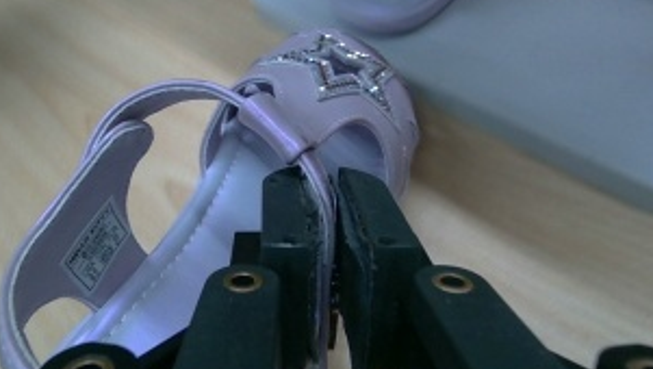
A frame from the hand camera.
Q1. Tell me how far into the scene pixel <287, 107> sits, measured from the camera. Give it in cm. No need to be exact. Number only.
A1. 12

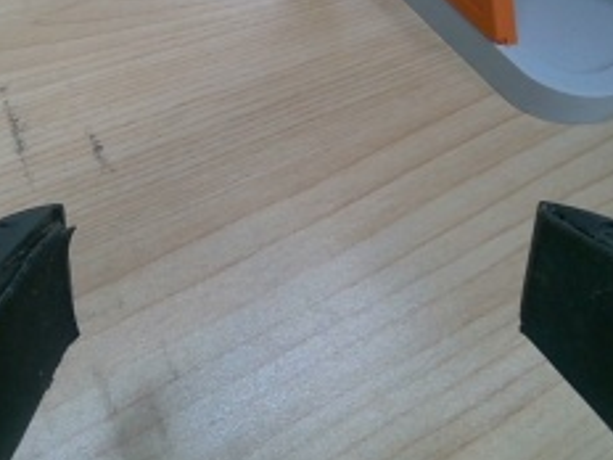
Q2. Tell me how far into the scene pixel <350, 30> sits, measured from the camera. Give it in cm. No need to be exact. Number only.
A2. 19

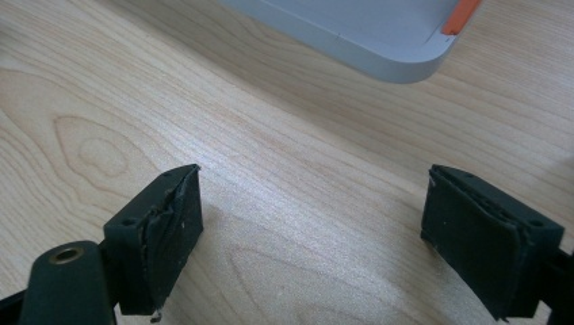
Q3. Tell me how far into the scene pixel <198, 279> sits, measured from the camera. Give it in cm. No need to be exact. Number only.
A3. 9

